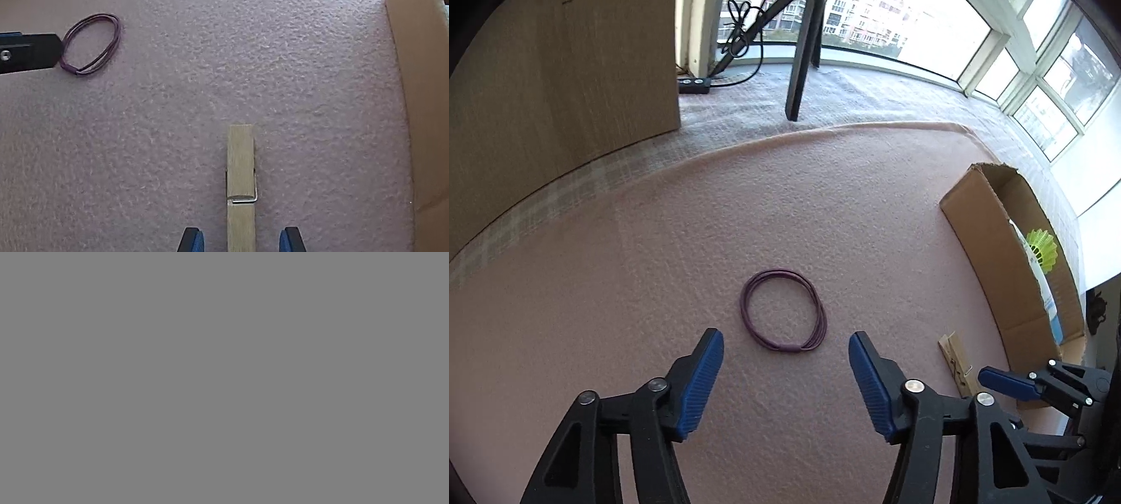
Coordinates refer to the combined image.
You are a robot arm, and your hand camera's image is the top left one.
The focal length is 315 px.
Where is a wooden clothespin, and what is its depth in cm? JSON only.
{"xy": [242, 192], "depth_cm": 13.7}
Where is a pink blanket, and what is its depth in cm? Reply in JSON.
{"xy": [239, 18], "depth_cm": 18.1}
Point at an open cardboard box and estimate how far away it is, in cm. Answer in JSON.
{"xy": [416, 89], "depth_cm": 13.4}
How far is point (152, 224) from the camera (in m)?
0.142
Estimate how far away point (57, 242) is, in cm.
14.2
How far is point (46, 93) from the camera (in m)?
0.176
